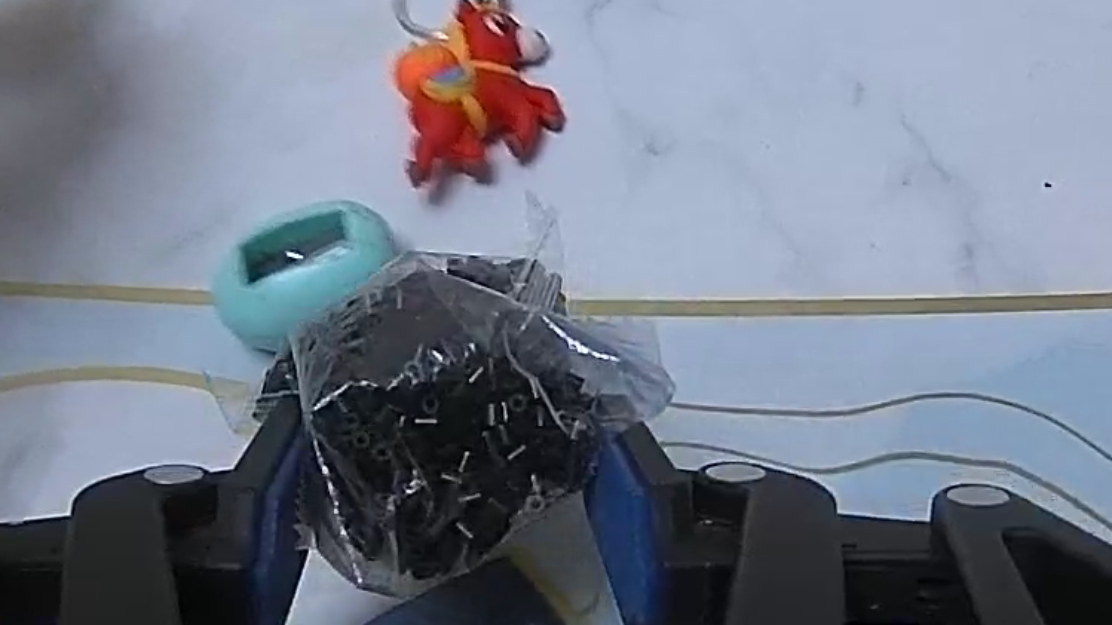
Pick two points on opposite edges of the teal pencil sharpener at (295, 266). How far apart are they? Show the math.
True size ~ 3.9 cm
Edges: (224, 324), (369, 208)
Size in pixels = sqrt((369 - 224)**2 + (324 - 208)**2) = 186 px
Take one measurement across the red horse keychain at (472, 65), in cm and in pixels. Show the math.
True size ~ 3.9 cm
Edges: (394, 77), (545, 55)
Size in pixels = sqrt((545 - 394)**2 + (77 - 55)**2) = 153 px
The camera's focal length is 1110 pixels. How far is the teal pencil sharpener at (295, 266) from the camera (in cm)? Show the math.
Distance from the camera = focal length * true size / size in pixels = 1110 * 3.9 / 186 = 23.3 cm
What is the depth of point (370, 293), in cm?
14.5
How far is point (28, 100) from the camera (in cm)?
30.5
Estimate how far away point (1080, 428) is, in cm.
18.9
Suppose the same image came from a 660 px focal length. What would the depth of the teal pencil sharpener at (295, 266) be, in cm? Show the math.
Distance from the camera = focal length * true size / size in pixels = 660 * 3.9 / 186 = 13.8 cm
